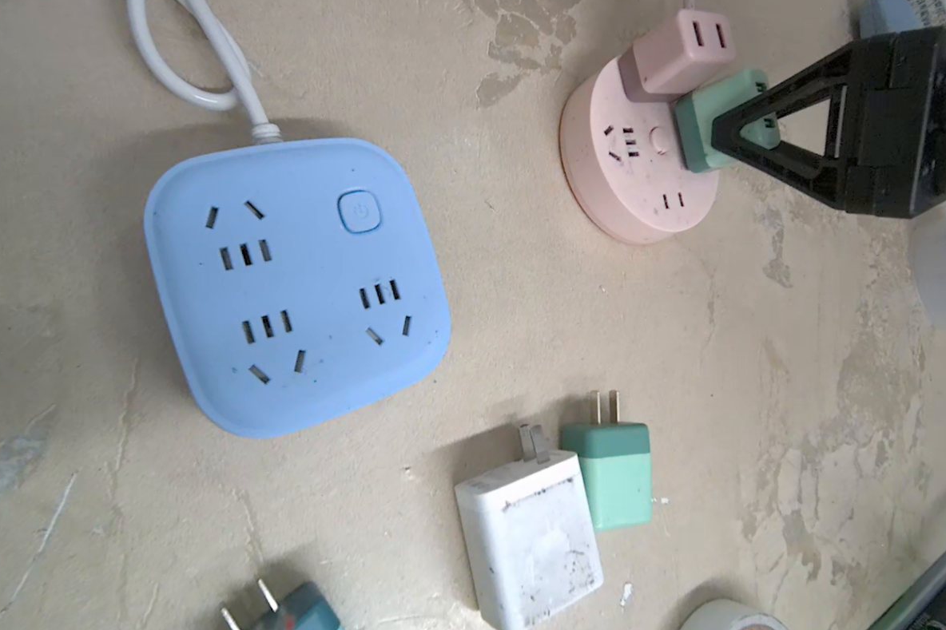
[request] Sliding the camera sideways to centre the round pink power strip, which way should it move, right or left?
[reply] right
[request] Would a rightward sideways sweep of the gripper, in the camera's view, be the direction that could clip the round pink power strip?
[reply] yes
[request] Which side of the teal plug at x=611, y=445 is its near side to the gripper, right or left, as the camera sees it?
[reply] left
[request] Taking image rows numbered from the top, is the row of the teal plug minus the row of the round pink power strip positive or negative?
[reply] positive
